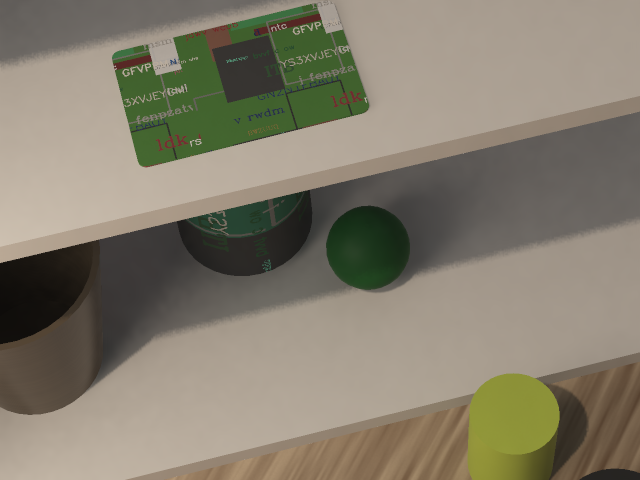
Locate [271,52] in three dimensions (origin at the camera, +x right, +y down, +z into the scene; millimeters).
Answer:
(-18, -70, 641)

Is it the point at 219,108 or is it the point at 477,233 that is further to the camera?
the point at 477,233

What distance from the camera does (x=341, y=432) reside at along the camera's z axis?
0.798m

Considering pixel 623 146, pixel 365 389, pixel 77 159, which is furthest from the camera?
pixel 623 146

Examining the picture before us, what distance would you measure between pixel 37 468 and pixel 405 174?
231mm

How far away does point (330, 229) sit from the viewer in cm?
81.6

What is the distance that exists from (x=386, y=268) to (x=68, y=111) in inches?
8.57

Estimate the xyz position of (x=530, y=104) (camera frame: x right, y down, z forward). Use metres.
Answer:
(0.076, -0.049, 0.624)

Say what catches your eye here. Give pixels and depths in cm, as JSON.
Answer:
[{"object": "cylinder", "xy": [512, 429], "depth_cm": 74.3}, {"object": "ball", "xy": [368, 247], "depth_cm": 79.8}]

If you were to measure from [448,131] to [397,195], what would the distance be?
0.780ft

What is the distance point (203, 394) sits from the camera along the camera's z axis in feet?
2.642

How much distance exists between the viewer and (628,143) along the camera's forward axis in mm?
865

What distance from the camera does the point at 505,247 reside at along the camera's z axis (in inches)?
32.97

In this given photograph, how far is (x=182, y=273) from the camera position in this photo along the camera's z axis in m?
0.840

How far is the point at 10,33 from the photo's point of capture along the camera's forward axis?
2.147ft

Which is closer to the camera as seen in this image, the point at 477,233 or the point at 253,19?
the point at 253,19

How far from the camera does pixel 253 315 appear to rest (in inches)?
32.51

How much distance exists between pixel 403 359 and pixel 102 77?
0.776 feet
